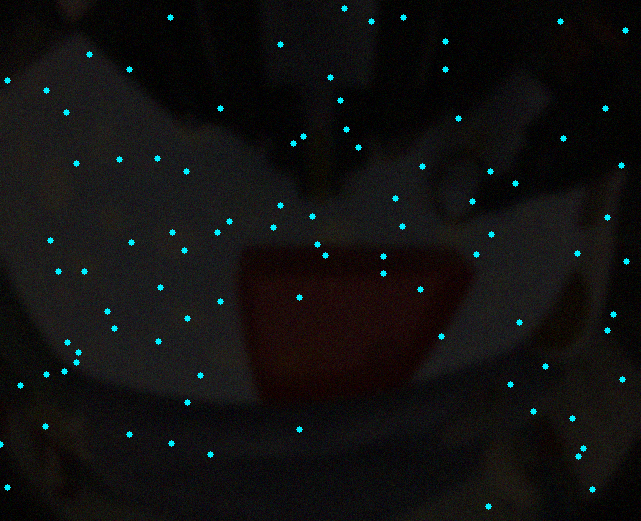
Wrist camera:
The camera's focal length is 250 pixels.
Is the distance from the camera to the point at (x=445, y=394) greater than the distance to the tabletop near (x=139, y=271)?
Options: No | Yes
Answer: Yes
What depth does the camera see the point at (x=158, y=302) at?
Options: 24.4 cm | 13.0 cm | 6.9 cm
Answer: 24.4 cm
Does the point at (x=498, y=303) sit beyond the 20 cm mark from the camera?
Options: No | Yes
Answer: Yes
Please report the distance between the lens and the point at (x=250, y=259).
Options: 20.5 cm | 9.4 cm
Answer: 20.5 cm
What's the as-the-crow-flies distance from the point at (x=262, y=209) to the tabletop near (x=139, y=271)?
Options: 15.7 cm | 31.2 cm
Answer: 15.7 cm
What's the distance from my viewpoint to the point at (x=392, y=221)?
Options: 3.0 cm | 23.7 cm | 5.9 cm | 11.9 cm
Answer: 23.7 cm
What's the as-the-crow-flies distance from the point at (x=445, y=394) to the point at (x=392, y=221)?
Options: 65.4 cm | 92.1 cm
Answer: 92.1 cm
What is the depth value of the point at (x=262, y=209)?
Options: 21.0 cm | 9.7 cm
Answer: 21.0 cm
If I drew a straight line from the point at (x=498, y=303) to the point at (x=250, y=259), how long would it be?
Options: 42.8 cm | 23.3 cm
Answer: 42.8 cm
